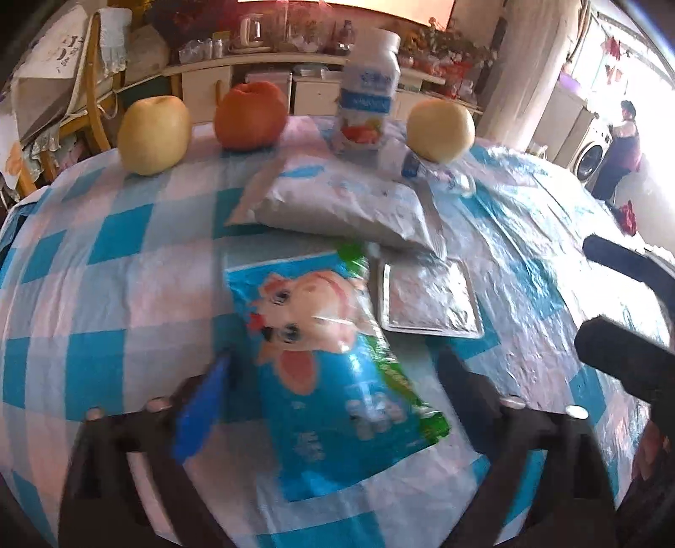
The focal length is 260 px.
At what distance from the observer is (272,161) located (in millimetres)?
198

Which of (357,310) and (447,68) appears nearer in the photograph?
(357,310)

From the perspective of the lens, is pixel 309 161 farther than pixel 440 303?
Yes

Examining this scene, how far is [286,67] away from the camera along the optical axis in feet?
3.061

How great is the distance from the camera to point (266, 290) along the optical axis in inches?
4.72

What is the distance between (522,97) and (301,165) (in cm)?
173.4

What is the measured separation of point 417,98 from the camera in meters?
1.126

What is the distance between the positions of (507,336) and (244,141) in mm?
271

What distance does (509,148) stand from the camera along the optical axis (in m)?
0.404

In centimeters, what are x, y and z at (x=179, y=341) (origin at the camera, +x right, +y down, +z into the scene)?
(-8.3, 3.2, 11.4)

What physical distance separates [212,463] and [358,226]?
150 mm

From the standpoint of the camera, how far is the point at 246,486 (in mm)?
81

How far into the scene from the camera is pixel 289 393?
0.091 metres

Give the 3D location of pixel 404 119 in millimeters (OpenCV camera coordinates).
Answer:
(363, -898, 1224)

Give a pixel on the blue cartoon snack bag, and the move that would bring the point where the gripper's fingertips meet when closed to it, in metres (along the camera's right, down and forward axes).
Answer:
(333, 358), offset (-0.002, -0.004, -0.033)

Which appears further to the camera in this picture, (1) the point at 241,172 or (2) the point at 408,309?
(1) the point at 241,172

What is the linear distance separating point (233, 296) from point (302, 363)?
5.4cm

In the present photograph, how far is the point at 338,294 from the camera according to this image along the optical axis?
118 mm
